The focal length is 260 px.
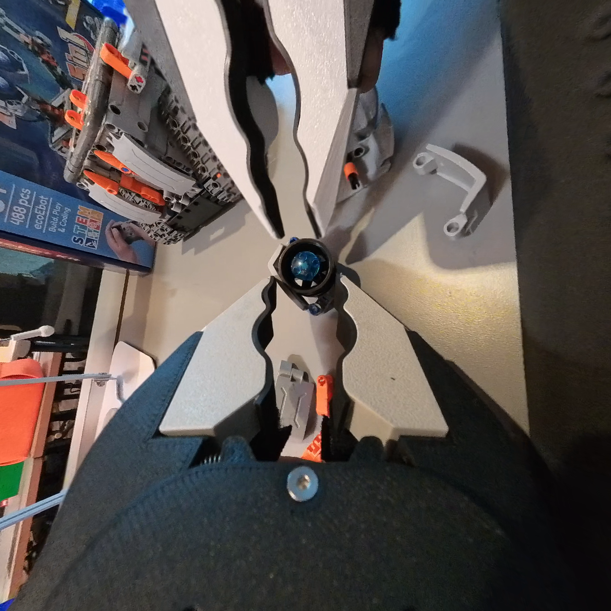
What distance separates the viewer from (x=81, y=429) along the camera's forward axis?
0.46m

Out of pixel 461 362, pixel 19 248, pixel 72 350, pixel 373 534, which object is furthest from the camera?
pixel 72 350

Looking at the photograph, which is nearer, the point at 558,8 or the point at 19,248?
the point at 558,8

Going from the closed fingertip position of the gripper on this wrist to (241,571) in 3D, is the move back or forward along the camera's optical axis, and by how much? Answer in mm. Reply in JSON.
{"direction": "back", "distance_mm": 112}

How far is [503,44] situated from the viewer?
117 mm

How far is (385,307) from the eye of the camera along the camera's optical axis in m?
0.14

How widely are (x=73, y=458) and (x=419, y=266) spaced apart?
657 mm

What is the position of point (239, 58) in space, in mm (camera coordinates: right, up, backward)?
(-26, 97, -100)

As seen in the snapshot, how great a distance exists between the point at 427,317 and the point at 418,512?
0.315 ft

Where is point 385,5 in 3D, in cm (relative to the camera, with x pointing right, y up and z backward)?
(2.9, 10.8, -9.3)

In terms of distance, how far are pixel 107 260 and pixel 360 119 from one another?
33.5 cm

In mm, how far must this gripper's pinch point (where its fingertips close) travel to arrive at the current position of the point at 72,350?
1533

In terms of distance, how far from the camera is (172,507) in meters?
0.05

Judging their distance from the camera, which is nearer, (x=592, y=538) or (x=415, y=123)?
(x=592, y=538)

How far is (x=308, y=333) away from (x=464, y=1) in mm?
204

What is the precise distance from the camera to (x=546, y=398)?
0.291 ft

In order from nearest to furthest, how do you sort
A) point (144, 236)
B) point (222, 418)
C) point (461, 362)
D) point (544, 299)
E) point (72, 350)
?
point (222, 418), point (544, 299), point (461, 362), point (144, 236), point (72, 350)

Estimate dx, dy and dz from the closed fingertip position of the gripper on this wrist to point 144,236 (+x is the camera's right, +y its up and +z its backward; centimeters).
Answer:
(-22.6, 8.1, -20.8)

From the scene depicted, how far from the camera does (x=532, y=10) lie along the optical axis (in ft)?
0.34

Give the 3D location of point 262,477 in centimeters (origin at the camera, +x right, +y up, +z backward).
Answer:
(-0.8, -3.4, -5.0)

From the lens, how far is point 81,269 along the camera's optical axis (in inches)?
47.37

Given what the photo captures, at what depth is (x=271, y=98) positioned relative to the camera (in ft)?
0.47

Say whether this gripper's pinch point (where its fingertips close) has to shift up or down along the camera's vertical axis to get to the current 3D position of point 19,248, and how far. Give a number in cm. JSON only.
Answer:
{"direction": "up", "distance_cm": 4.7}

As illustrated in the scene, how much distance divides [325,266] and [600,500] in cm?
12.8

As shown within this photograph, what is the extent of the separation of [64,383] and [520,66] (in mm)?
3968

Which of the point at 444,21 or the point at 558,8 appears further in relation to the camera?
the point at 444,21

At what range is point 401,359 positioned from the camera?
8.2 centimetres
